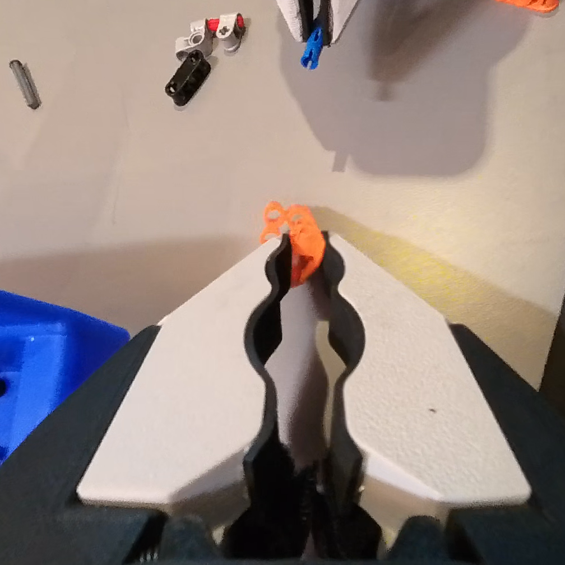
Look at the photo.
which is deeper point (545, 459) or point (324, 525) point (324, 525)
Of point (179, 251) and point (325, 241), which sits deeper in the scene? point (179, 251)
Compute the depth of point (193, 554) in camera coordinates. 5.7 cm
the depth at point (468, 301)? 13.9 cm
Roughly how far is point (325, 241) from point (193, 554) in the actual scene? 8.6 cm
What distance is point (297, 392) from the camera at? 14.9 cm
